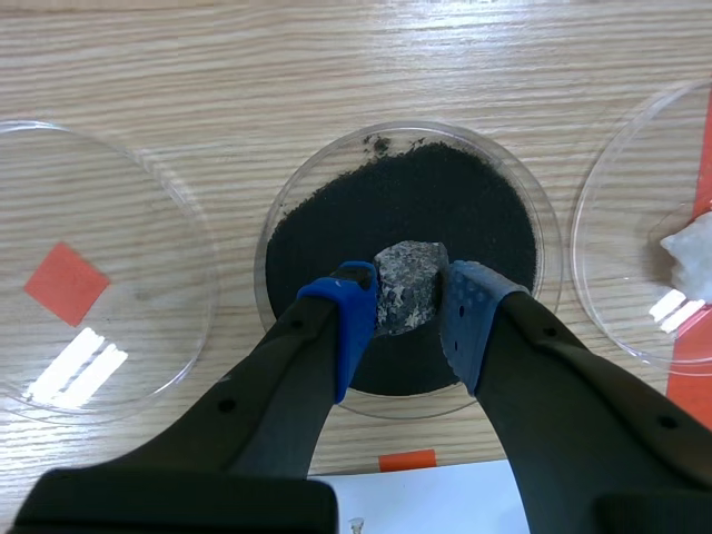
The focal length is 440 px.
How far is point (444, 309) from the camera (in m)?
0.147
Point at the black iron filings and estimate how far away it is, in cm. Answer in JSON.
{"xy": [401, 217], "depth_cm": 13.6}
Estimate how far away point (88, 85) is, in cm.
12.5
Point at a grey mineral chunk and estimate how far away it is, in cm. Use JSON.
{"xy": [407, 286], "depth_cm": 14.4}
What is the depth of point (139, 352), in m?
0.145
